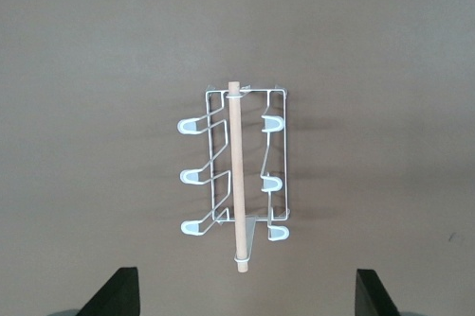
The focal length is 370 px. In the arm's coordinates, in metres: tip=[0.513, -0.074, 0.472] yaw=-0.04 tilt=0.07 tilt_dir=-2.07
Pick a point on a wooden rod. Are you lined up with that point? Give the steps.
Wooden rod: at (234, 86)
Spot straight below the gripper: (272, 148)
Gap right in the image ≈ -0.039 m
Gap up in the image ≈ 0.100 m
Image right, in the arm's axes = (cos(yaw), sin(yaw)) = (cos(-0.04), sin(-0.04)) = (0.999, -0.040)
Image up, in the arm's axes = (-sin(yaw), cos(yaw)) = (0.040, 0.999)
Move = gap right × image right + gap up × image up = -0.039 × (0.999, -0.040) + 0.100 × (0.040, 0.999) = (-0.035, 0.101) m
Goal = tip + move = (0.513, -0.074) + (-0.035, 0.101) = (0.478, 0.027) m
Length of the move = √((-0.035)² + 0.101²) = 0.107 m
Lined up (within 0.02 m)? 0.107 ≥ 0.02, so no
